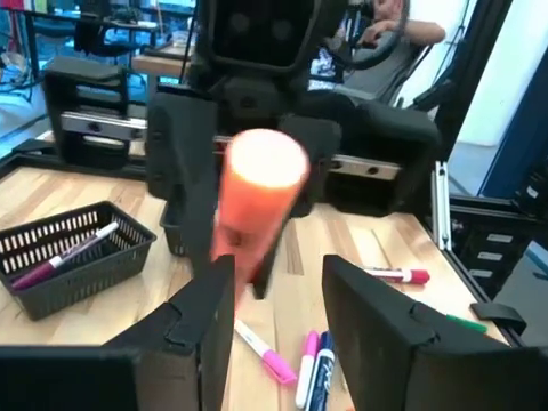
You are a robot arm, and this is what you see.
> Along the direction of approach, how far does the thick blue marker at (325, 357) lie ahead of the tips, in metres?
0.188 m.
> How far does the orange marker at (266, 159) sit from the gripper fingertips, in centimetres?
3.7 cm.
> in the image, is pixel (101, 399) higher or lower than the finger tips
Lower.
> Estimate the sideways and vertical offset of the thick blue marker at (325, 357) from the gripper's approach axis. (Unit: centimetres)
6.4 cm to the right, 20.0 cm down.
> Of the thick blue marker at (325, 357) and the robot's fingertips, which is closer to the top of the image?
The robot's fingertips.
